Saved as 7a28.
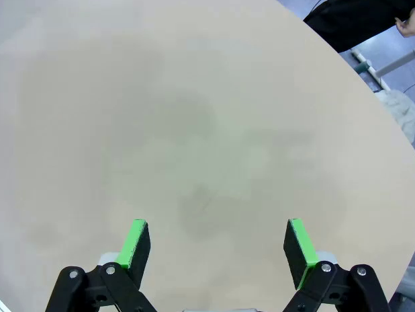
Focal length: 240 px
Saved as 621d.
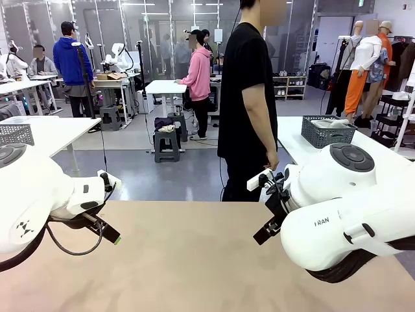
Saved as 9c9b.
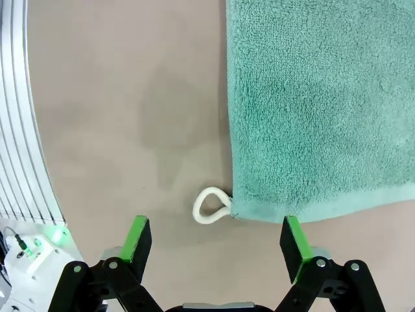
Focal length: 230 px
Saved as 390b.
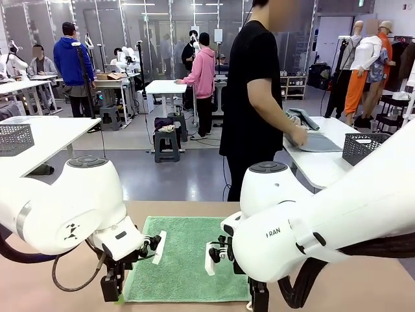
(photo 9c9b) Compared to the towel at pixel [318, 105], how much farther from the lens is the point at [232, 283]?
The point at [232, 283] sits 7.0 centimeters further back.
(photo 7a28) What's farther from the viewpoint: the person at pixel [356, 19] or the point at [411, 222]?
That would be the person at pixel [356, 19].
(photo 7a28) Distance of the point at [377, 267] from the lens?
Close to 28.5 centimeters.
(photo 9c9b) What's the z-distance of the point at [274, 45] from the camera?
It's roughly 12.3 centimeters from the lens.
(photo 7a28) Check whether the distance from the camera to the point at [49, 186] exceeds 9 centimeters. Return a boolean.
True
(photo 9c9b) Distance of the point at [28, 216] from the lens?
36.2 centimeters.
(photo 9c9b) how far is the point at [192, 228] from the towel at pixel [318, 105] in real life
12.8 centimeters or so.
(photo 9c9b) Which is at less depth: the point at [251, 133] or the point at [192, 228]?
the point at [251, 133]
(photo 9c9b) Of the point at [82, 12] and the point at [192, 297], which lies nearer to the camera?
Closer: the point at [82, 12]
